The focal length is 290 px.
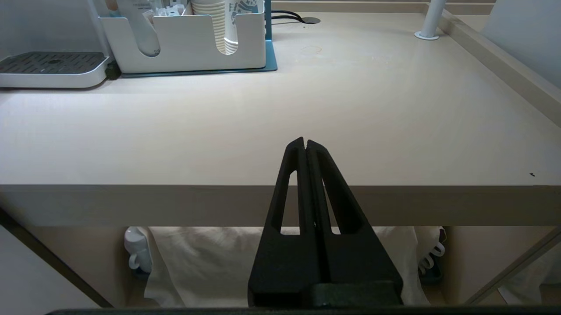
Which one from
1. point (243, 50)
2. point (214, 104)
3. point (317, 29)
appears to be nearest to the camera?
point (214, 104)

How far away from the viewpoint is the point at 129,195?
1.152 feet

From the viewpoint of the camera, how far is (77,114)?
0.445m

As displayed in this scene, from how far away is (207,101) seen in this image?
0.471 m

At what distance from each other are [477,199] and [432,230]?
1.063 ft

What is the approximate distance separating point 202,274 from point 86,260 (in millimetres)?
250

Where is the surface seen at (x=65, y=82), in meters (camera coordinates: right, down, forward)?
(-0.369, -0.137, 0.487)

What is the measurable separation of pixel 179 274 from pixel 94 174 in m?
0.430

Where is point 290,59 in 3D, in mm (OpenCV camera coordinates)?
(22, -213, 591)

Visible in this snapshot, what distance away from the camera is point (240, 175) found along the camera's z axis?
349 millimetres

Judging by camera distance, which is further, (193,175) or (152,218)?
(152,218)

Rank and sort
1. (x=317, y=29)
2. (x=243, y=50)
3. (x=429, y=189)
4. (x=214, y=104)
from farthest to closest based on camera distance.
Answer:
1. (x=317, y=29)
2. (x=243, y=50)
3. (x=214, y=104)
4. (x=429, y=189)

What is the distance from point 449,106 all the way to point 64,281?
2.427 ft

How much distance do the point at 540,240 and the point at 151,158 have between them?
60.6cm

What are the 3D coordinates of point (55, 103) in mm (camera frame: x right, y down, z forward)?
(-371, -97, 469)

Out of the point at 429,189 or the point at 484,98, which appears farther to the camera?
the point at 484,98

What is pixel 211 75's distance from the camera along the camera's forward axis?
0.538 meters

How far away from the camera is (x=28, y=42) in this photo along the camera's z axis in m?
0.535

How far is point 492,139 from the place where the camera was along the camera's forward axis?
1.319 ft

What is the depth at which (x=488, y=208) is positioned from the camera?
37.3cm

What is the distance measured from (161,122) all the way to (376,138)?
0.319 meters

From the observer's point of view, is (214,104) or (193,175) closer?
(193,175)

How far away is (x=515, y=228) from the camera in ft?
1.624
